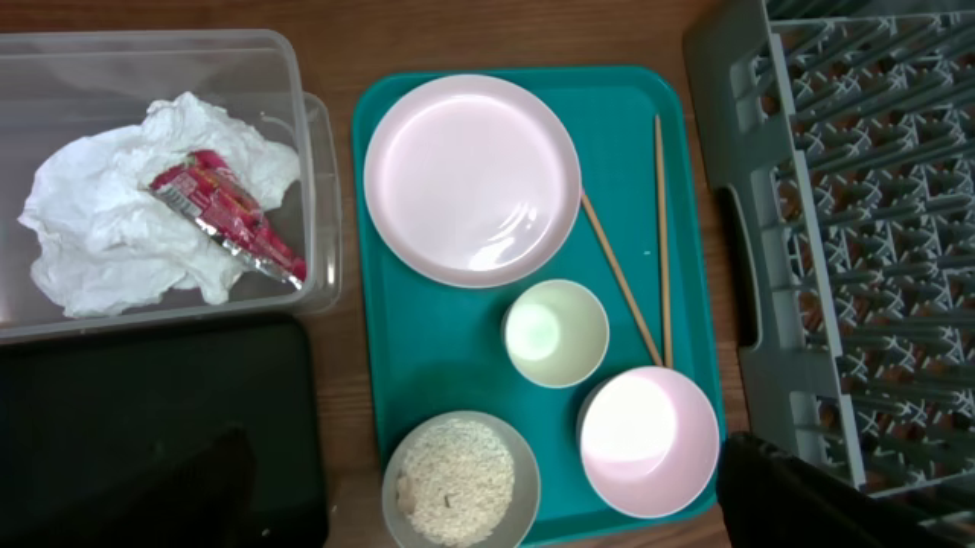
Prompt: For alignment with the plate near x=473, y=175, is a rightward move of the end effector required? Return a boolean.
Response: False

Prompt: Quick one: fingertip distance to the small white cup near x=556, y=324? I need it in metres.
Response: 0.340 metres.

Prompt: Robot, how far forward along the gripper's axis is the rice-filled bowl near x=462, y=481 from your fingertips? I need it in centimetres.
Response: 21.8 centimetres.

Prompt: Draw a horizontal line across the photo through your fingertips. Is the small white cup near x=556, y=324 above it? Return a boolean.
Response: True.

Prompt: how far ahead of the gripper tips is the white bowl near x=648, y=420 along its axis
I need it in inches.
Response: 10.6 inches.

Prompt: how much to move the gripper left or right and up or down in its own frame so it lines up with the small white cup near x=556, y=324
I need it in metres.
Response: Right 0.059 metres, down 0.156 metres.

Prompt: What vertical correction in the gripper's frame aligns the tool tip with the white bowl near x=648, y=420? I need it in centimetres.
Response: Down 23.9 centimetres.

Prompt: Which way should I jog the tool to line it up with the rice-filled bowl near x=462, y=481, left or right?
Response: Left.

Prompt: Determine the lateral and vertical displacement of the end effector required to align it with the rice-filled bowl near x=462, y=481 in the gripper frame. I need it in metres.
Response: Left 0.022 metres, down 0.258 metres.

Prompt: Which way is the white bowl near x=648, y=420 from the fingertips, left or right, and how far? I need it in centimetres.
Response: Right 14.2 centimetres.

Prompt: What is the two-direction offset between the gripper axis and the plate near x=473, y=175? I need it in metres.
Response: Left 0.014 metres, down 0.041 metres.

